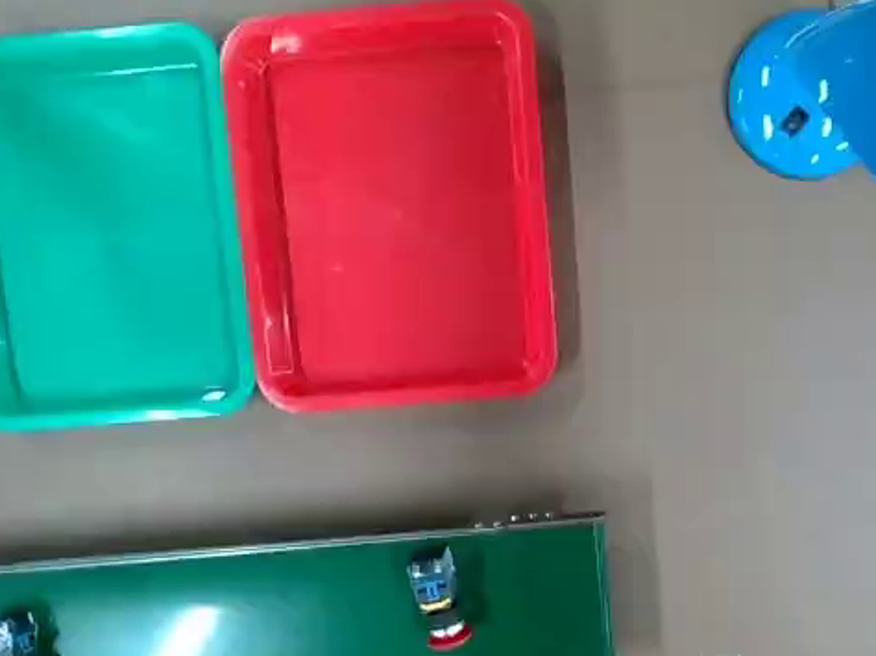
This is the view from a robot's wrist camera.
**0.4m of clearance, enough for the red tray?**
Yes

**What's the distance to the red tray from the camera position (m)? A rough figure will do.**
I'd say 0.63m.

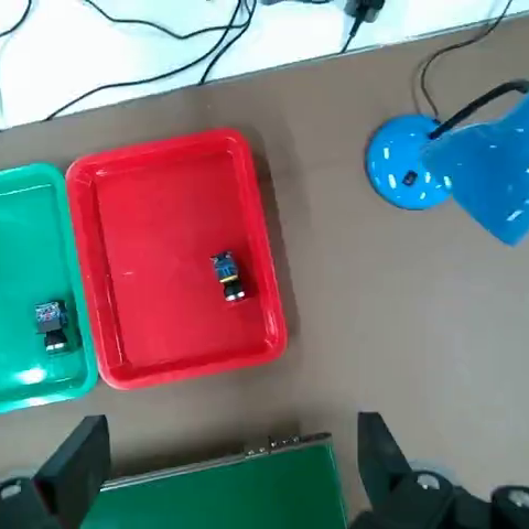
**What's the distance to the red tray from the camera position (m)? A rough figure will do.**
I'd say 0.62m.

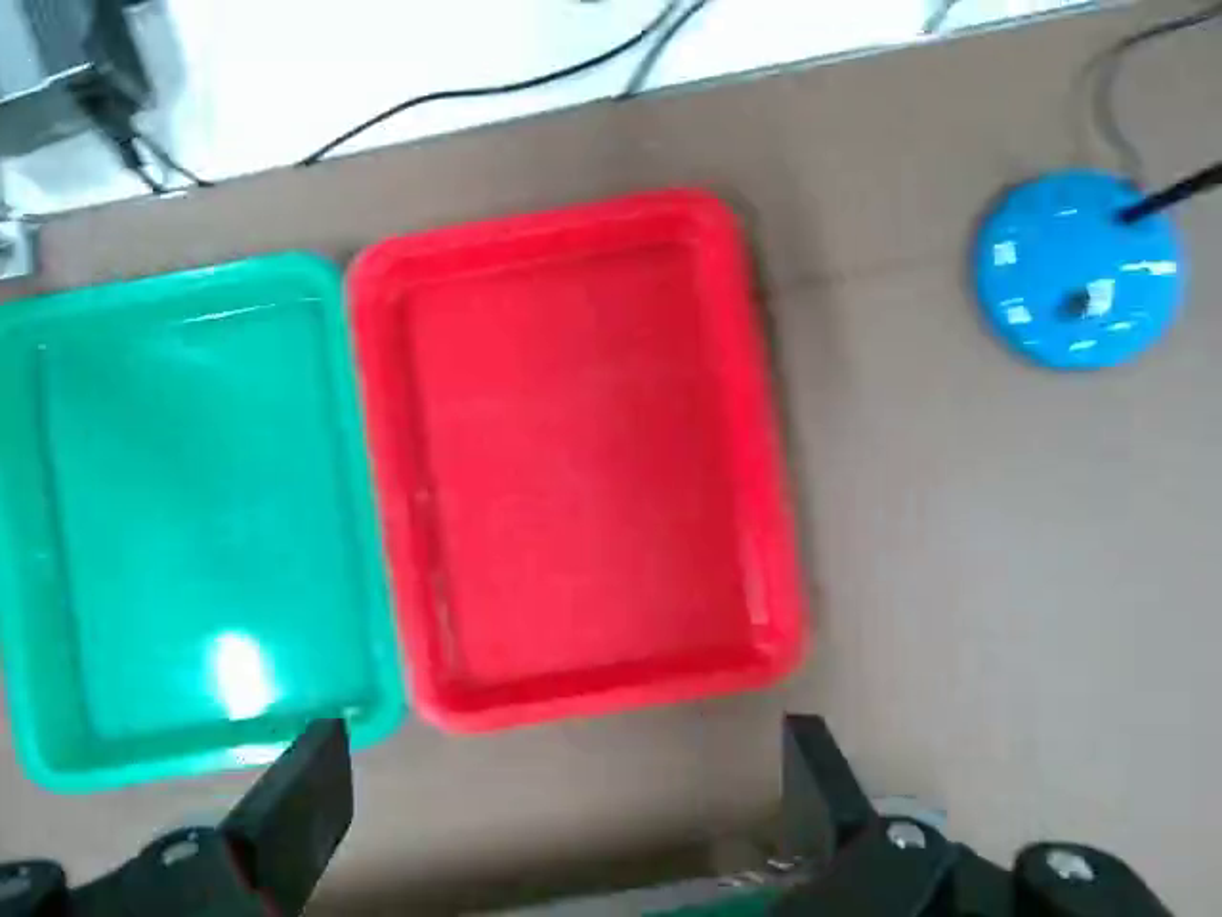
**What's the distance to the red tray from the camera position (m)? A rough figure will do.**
I'd say 0.51m.

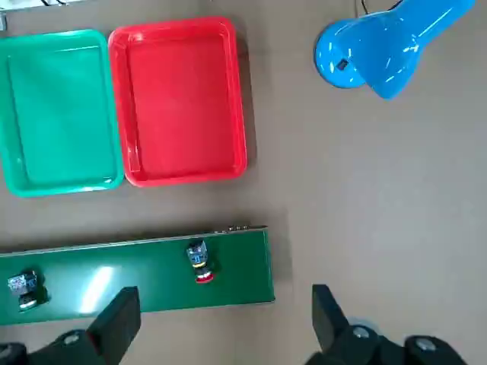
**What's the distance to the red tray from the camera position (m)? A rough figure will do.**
I'd say 0.63m.

